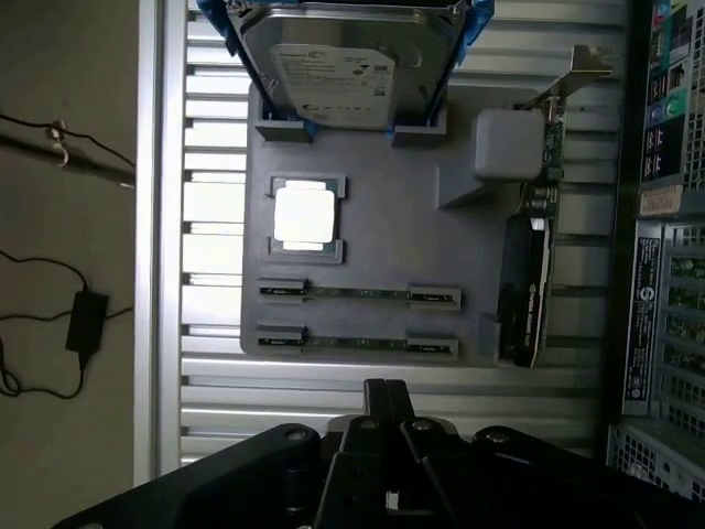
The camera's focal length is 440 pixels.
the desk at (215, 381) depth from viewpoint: 34cm
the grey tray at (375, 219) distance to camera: 32cm
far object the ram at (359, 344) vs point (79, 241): point (79, 241)
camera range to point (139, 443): 34cm
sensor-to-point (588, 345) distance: 33cm
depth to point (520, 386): 33cm
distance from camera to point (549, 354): 33cm
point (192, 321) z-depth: 34cm
